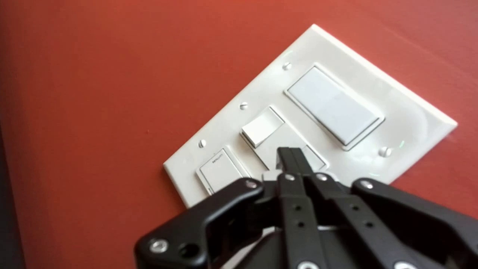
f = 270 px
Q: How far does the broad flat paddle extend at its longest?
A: 0.062 m
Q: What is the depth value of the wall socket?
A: 0.191 m
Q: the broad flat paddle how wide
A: 0.031 m
